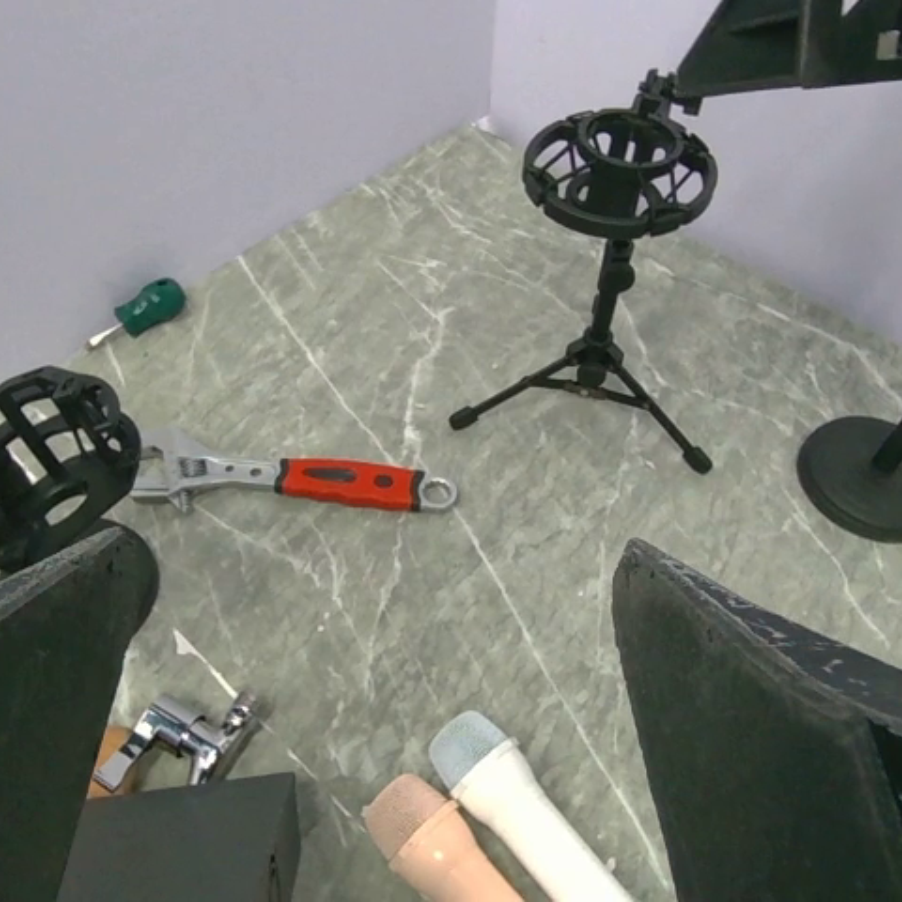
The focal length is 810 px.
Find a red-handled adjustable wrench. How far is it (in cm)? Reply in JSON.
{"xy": [357, 483], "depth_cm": 59.8}
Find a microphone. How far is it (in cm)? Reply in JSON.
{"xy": [478, 760], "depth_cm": 44.7}
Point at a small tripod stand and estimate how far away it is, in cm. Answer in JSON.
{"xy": [634, 158], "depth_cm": 40.1}
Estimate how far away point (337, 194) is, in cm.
82.8
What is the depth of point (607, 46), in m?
0.776
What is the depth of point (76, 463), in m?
0.412
